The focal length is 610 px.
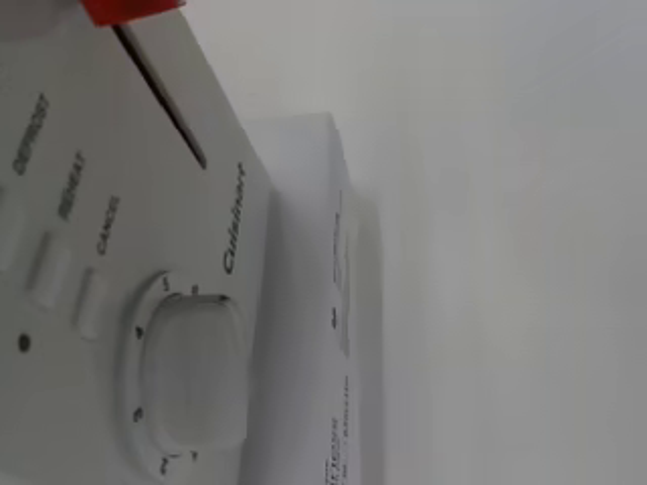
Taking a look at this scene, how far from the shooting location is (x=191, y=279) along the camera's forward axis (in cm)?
17.2

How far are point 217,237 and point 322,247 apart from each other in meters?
0.06

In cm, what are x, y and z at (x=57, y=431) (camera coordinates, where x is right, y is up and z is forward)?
(-5.0, -3.5, 11.4)

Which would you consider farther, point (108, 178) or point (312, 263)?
point (312, 263)

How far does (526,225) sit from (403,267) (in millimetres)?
59

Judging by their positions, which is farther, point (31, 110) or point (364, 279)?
point (364, 279)

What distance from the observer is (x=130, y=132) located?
0.489 ft

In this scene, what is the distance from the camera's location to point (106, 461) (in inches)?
5.01

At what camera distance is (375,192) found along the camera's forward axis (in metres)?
0.31

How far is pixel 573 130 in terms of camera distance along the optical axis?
0.30 m

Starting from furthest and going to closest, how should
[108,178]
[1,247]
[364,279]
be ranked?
[364,279] > [108,178] > [1,247]

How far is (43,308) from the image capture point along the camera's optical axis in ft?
0.37

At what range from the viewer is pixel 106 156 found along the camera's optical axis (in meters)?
0.14

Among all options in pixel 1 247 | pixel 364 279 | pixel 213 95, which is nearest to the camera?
pixel 1 247

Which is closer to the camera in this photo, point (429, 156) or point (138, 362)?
point (138, 362)

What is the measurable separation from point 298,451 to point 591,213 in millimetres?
171

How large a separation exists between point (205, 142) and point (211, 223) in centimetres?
2.6

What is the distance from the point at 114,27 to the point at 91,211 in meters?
0.05

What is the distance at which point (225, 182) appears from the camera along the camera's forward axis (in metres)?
0.21

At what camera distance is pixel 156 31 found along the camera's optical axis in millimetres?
167

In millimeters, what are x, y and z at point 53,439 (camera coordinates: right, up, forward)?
(-50, -36, 113)

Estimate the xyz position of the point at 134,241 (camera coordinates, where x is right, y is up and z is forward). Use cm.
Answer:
(-4.5, 0.0, 14.6)

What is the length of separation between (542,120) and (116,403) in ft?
0.83
